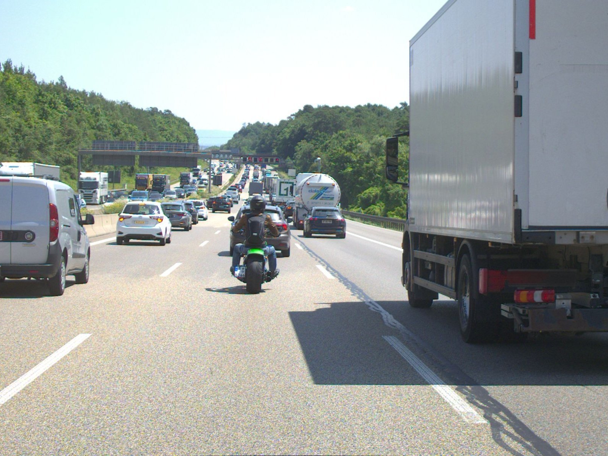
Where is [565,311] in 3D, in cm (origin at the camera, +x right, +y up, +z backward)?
(232, -74, -1162)

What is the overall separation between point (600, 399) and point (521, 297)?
114 inches

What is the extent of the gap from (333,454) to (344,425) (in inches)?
40.1

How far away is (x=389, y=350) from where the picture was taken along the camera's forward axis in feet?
44.6

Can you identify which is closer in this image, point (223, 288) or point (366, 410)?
point (366, 410)

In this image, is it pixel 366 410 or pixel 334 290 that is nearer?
pixel 366 410

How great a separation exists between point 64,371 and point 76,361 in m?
0.76

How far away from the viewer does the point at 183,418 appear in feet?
30.0

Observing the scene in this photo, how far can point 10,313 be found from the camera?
17152 millimetres

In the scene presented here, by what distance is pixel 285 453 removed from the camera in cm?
794

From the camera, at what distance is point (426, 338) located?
48.7 ft

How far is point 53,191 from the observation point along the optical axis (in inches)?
778

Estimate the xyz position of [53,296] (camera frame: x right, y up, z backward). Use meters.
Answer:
(-3.84, -1.05, -19.94)

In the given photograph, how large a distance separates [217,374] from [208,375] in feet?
0.27

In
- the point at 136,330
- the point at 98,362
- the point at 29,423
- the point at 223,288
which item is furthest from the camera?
the point at 223,288

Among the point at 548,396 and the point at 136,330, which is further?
the point at 136,330

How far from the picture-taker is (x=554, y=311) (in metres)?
11.8

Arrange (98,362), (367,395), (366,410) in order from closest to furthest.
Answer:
(366,410), (367,395), (98,362)

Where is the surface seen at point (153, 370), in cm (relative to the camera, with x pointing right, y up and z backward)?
(-135, -127, -1166)

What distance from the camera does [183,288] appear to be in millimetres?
22531

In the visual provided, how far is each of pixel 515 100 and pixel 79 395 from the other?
474cm

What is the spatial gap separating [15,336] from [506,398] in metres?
6.26

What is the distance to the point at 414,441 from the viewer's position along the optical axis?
334 inches
